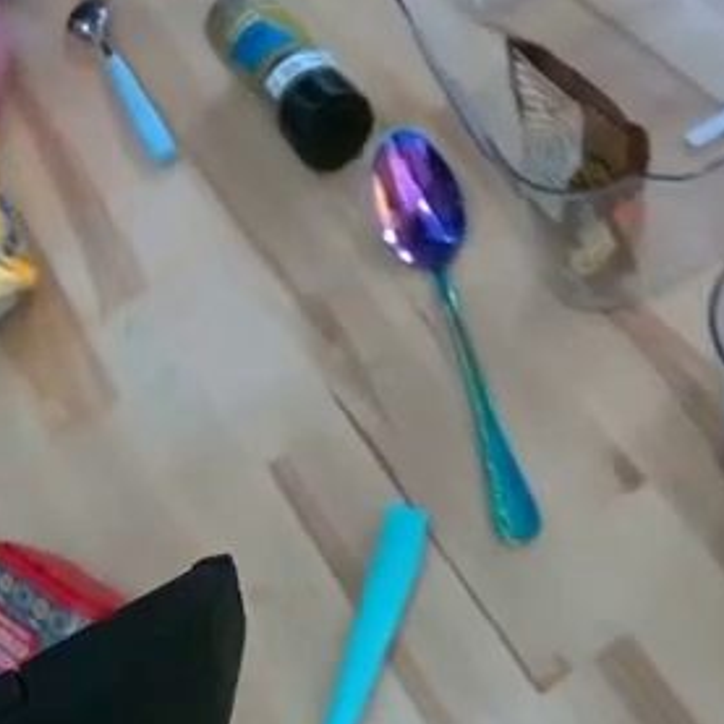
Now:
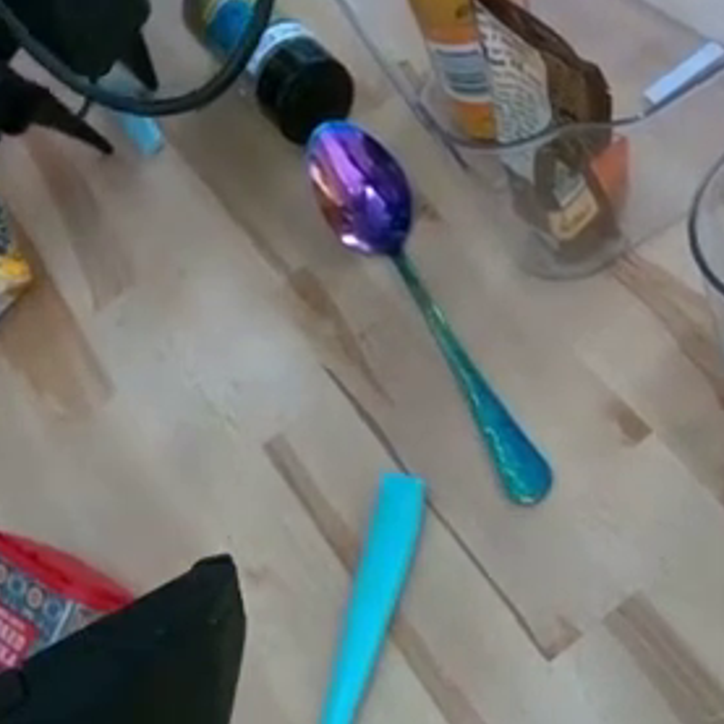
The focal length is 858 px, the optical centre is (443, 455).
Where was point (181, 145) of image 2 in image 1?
[196, 158]
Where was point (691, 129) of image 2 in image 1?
[699, 188]
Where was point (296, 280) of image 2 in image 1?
[307, 305]
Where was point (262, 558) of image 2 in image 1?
[265, 577]
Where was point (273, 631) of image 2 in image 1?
[273, 650]
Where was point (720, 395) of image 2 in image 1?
[715, 452]
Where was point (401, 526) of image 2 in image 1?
[404, 558]
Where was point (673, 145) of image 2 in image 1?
[681, 202]
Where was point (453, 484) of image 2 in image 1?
[455, 519]
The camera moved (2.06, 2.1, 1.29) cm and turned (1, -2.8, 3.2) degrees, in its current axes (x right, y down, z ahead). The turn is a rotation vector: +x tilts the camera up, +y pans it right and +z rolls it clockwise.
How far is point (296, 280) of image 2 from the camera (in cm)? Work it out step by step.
In image 1: (307, 305)
Lens distortion: small
Without the rotation = (307, 305) rotated by (-1, 2.8, -3.2) degrees = (342, 328)
Parallax in y = 328 - 280 = 48 px
Pixels from centre = 328 - 455 = -127 px
Depth = (focal length * move down - pixels from centre * move ahead) / parallax = (858 * 2.1 - (-127) * 1.29) / 48 = (1801.8 - (-163.83)) / 48 = 1965.63 / 48 = 41.0 cm
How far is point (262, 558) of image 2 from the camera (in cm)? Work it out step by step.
In image 1: (265, 577)
Lens distortion: small
Without the rotation = (265, 577) rotated by (-1, 2.8, -3.2) degrees = (315, 600)
Parallax in x = 315 - 262 = 53 px
Pixels from centre = 315 - 443 = -128 px
Depth = (focal length * move right - pixels from centre * move ahead) / parallax = (858 * 2.06 - (-128) * 1.29) / 53 = (1767.48 - (-165.12)) / 53 = 1932.6 / 53 = 36.5 cm
